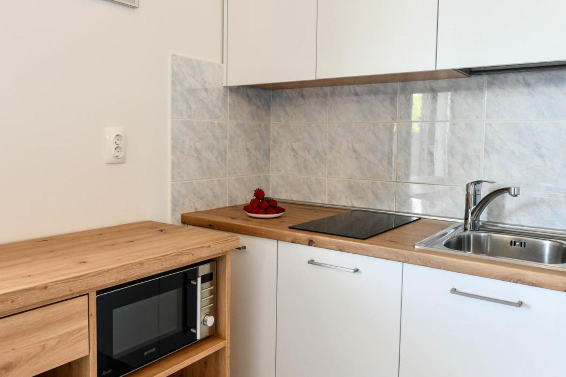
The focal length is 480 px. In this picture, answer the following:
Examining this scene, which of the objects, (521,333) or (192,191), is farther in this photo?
(192,191)

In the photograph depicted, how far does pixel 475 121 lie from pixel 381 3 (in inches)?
24.1

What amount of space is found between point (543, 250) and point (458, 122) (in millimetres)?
580

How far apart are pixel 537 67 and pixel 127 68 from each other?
60.2 inches

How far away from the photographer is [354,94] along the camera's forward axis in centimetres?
225

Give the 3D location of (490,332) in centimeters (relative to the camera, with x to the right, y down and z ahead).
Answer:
(59, 41, 142)

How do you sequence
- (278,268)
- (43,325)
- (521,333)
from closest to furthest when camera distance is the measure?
(43,325), (521,333), (278,268)

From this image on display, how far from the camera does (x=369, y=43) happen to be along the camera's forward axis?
5.95ft

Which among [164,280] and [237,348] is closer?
[164,280]

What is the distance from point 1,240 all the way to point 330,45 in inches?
54.1

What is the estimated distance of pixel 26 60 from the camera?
1481mm

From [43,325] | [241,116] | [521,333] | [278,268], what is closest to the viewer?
[43,325]

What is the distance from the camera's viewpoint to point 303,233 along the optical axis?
1762mm

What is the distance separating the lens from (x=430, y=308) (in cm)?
151

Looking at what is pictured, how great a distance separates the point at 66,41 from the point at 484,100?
1.58m

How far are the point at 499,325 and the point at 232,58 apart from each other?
1.53m

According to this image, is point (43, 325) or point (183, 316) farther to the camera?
point (183, 316)

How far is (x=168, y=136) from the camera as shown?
1.99 metres

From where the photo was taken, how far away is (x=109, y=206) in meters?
1.79

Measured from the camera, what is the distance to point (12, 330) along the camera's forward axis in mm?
1032

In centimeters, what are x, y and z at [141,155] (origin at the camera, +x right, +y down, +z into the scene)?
(-57, -13, 189)

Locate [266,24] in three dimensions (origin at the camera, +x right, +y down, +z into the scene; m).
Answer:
(-0.07, -0.72, 2.08)

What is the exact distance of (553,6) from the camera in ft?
4.80
